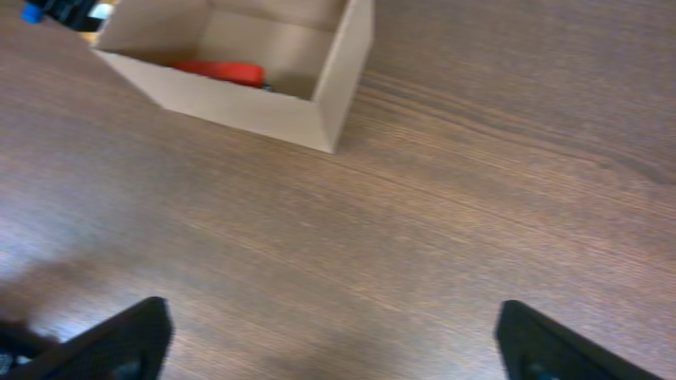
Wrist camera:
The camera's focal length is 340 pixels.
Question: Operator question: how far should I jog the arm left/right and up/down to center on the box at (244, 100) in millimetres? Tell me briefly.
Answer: It needs 74 millimetres to the left and 21 millimetres up.

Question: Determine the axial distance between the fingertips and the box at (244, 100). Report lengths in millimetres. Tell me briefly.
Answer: Around 207 millimetres to go.

